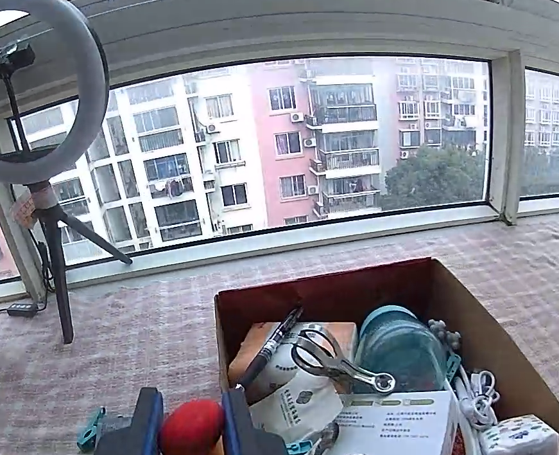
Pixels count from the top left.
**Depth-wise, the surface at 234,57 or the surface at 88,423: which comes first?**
The surface at 88,423

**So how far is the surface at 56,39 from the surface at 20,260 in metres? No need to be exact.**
0.35 m

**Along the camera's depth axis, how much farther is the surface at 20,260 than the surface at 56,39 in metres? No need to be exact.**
0.11 m

